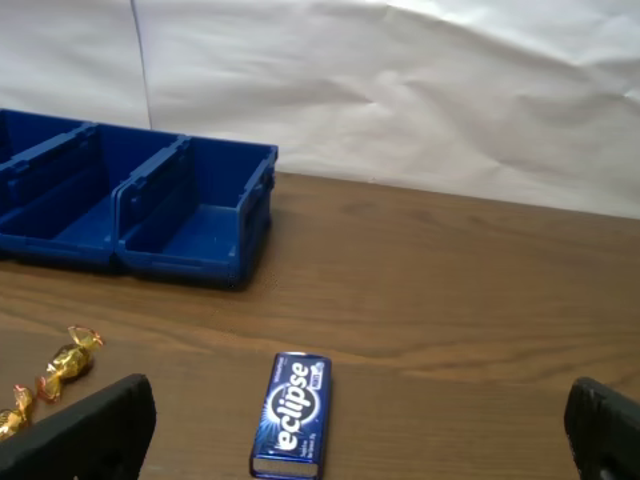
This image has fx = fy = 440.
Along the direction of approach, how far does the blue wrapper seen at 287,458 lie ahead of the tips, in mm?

About 75 millimeters.

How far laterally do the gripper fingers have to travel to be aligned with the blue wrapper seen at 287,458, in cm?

About 4.1 centimeters to the left, I think.

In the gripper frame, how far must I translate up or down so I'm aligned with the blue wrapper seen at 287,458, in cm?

Move 13.4 centimeters down.

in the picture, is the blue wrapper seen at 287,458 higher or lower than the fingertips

In the picture, the blue wrapper seen at 287,458 appears lower than the fingertips.

